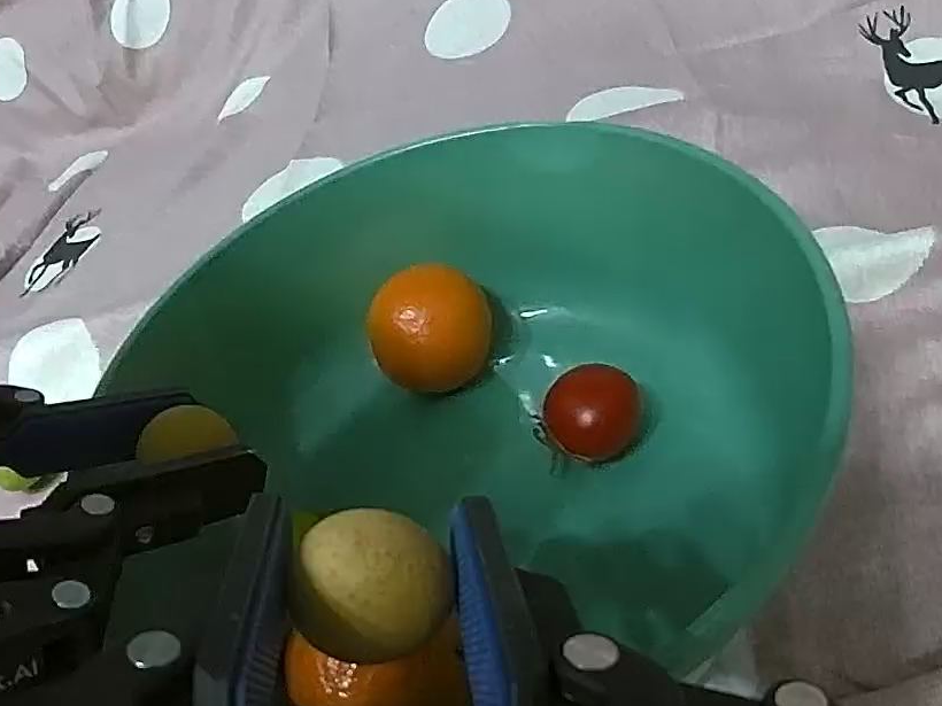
Input: To set a block down between the red tomato at pixel <593, 405> and the pale yellow round fruit at pixel <370, 582> in the image, which side of the red tomato at pixel <593, 405> should it go on, right or left?
Output: left
Input: Gust hitting the green bowl at pixel <632, 250> on its centre-facing side: would it move left or right in the photo?
Output: right
Input: Claim one: the pale yellow round fruit at pixel <370, 582> sits left of the red tomato at pixel <593, 405>. Claim two: the pale yellow round fruit at pixel <370, 582> sits right of the red tomato at pixel <593, 405>. Which claim is false, the first claim or the second claim?
Output: the second claim
Input: Under the convention that brightness falls off with distance from the lens in a depth image, which object shows up more dimly, the pale yellow round fruit at pixel <370, 582> or the smaller orange at pixel <427, 318>?
Output: the smaller orange
